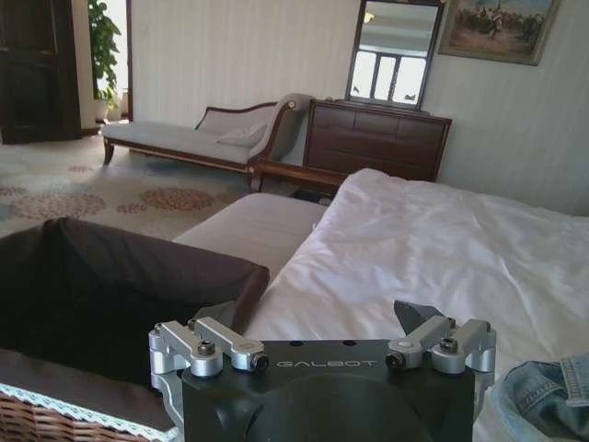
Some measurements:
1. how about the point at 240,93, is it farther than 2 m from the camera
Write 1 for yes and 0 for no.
1
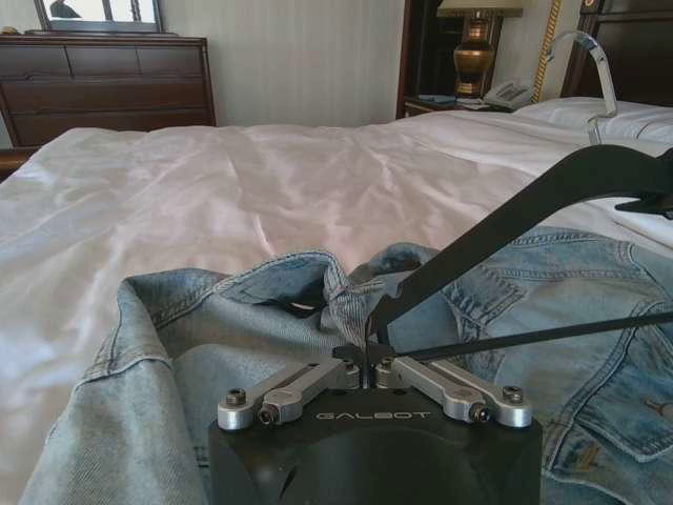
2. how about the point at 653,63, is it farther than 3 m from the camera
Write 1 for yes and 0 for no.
0
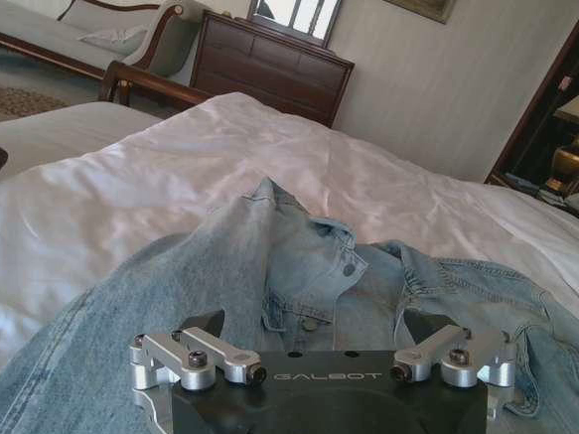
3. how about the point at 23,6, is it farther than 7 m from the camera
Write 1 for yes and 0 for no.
0
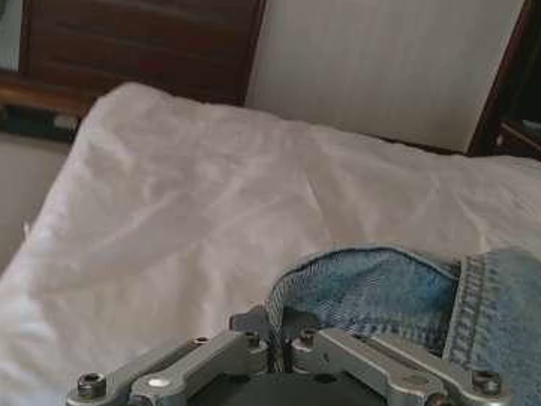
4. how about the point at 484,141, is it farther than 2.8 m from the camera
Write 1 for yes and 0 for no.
1
